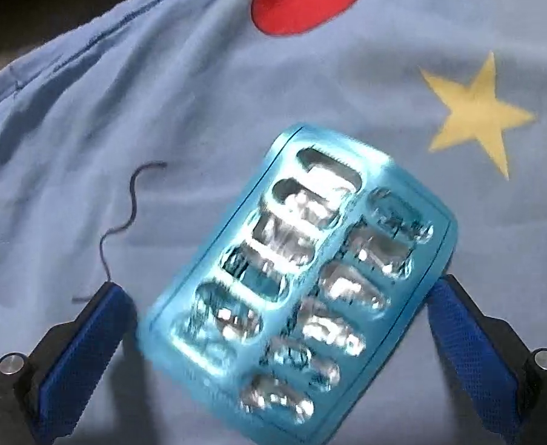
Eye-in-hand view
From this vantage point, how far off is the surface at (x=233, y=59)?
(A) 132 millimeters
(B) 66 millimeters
A
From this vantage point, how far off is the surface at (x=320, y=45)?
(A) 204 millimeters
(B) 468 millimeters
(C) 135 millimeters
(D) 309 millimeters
C
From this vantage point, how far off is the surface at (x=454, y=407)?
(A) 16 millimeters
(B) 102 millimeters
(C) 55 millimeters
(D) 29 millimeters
B
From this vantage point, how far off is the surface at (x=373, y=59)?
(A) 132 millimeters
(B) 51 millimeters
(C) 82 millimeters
A
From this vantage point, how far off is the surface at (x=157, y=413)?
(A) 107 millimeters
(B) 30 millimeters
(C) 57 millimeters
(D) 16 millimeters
A
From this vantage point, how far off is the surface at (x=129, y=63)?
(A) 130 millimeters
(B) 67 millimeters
A
